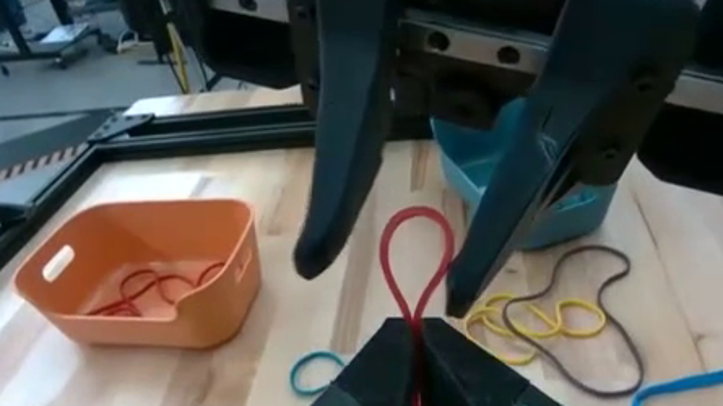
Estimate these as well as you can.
If the robot picked up the blue basket at (471,146), would it need to carry it left or right to reach the orange basket at (173,247)?
left
Is the orange basket at (173,247) less than 6.8 centimeters in width?
nope
On screen, relative to the orange basket at (173,247), is the blue basket at (471,146) up or down?
up
